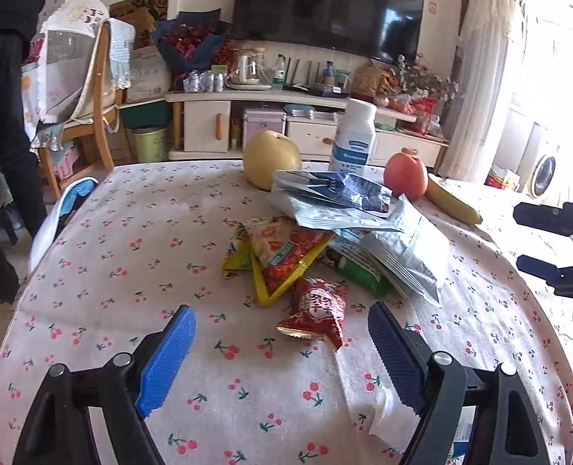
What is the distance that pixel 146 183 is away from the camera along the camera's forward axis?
1.110 ft

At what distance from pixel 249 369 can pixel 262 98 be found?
1.301 meters

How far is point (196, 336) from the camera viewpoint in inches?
6.59

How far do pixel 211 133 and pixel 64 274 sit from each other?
1205 millimetres

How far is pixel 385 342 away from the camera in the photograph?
0.092 meters

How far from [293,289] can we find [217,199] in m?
0.166

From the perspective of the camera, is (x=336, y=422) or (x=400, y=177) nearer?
(x=336, y=422)

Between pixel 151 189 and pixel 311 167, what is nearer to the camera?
pixel 151 189

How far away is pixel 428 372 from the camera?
6.4 cm

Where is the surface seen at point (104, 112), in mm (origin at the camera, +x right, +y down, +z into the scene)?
(-919, -618, 944)

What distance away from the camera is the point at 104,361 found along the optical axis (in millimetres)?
132

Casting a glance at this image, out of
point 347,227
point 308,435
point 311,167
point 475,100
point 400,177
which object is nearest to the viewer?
point 308,435

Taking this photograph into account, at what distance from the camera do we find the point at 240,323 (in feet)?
0.597

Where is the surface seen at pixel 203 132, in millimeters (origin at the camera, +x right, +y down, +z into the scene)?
(-435, -528, 1222)

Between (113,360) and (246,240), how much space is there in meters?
0.156

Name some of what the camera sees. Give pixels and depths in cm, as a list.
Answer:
- white bottle (354, 138): 31.2 cm
- small red packet (316, 306): 16.8 cm
- cherry-print tablecloth (127, 259): 21.5 cm
- pear (271, 159): 30.8 cm

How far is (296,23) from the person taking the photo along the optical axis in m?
1.123

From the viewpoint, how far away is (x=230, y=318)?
184mm
